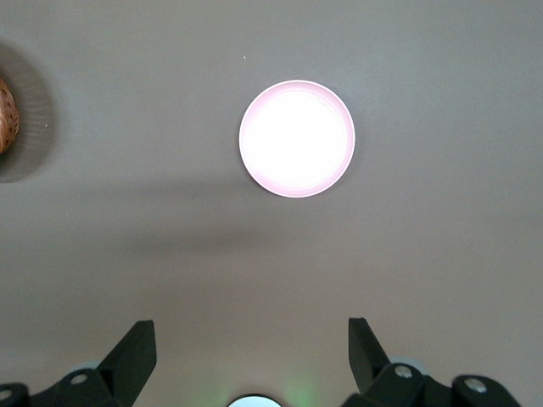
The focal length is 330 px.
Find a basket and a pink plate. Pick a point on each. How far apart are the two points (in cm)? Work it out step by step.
Basket: pixel (8, 109), depth: about 54.8 cm
Pink plate: pixel (297, 131), depth: about 56.7 cm
Difference in the image plane: about 48.8 cm
Depth difference = 56.7 - 54.8 = 1.9 cm
Total distance = sqrt(difference in the image plane^2 + depth difference^2) = sqrt(48.8^2 + 1.9^2) = 48.8 cm
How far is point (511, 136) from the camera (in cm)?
57.2
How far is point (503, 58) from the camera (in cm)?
54.5
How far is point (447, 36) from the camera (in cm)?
54.0
